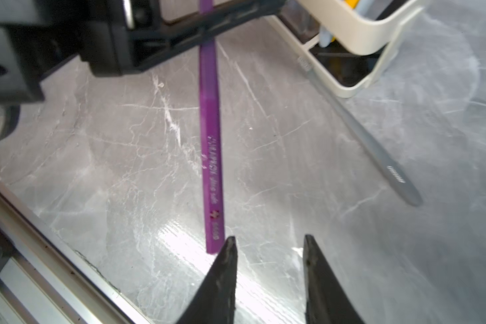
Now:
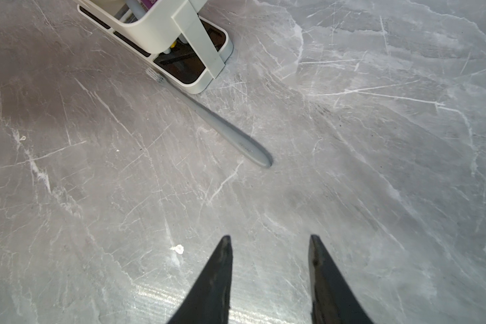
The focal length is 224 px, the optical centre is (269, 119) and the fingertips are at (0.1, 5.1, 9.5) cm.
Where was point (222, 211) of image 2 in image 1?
[354, 231]
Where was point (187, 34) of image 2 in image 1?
[391, 44]
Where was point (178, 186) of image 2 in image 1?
[309, 187]
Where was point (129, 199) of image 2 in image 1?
[256, 181]
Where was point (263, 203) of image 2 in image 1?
[403, 242]
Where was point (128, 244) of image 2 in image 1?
[249, 226]
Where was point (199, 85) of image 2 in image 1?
[353, 90]
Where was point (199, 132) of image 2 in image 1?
[340, 139]
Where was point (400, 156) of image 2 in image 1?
out of view
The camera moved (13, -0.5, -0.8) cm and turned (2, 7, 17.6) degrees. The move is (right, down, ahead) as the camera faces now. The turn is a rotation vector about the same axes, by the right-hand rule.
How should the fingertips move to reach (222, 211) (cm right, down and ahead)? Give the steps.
Same point in image 1: (354, 231)
Lens distortion: small
Corrected for the turn = (354, 231) rotated by (-2, -7, -17.6) degrees = (355, 209)
Parallax in x = 355 − 222 = 133 px
Pixels from centre = 355 − 269 = 86 px
Depth = (focal length × move right − pixels from centre × move ahead) ÷ parallax = (224 × 13 − 86 × (-0.8)) ÷ 133 = (2912 − (-68.8)) ÷ 133 = 2980.8 ÷ 133 = 22.4 cm
Right of the camera ≈ -4.8 cm
Down from the camera ≈ 8.5 cm
From the fingertips = (right, down, depth) − fingertips = (-4.8, 8.5, 22.4) − (0.1, 5.1, 9.5) = (-4.9, 3.4, 12.9) cm
Between the fingers? no
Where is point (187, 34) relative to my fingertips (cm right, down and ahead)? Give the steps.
Same point in image 1: (391, 44)
Lens distortion: small
Corrected for the turn = (391, 44) rotated by (-2, -7, -17.6) degrees = (332, 29)
Parallax in x = 332 − 187 = 145 px
Pixels from centre = 332 − 269 = 63 px
Depth = (focal length × move right − pixels from centre × move ahead) ÷ parallax = (224 × 13 − 63 × (-0.8)) ÷ 145 = (2912 − (-50.4)) ÷ 145 = 2962.4 ÷ 145 = 20.4 cm
Right of the camera ≈ -7.5 cm
Down from the camera ≈ -7.2 cm
From the fingertips = (right, down, depth) − fingertips = (-7.5, -7.2, 20.4) − (0.1, 5.1, 9.5) = (-7.6, -12.3, 10.9) cm
Between the fingers? no
